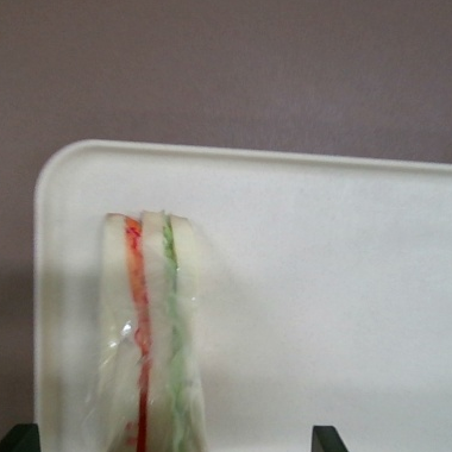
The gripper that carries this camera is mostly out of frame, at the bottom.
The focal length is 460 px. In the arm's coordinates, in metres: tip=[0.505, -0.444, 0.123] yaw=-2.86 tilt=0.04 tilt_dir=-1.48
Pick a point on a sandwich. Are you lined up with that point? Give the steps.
Sandwich: at (152, 356)
Spot straight below the gripper: (186, 381)
Error right in the picture ~ -0.016 m
Error up in the picture ~ 0.011 m
Picture right, in the arm's axes = (cos(yaw), sin(yaw)) = (cos(-2.86), sin(-2.86)) = (-0.961, -0.278)
Picture up, in the arm's axes = (-sin(yaw), cos(yaw)) = (0.278, -0.961)
Move = error right * picture right + error up * picture up = -0.016 * (-0.961, -0.278) + 0.011 * (0.278, -0.961) = (0.018, -0.006) m
Goal = tip + move = (0.505, -0.444) + (0.018, -0.006) = (0.523, -0.450) m
Length of the move = sqrt(0.018**2 + (-0.006)**2) = 0.019 m
Lined up (within 0.02 m)? 0.019 < 0.02, so yes
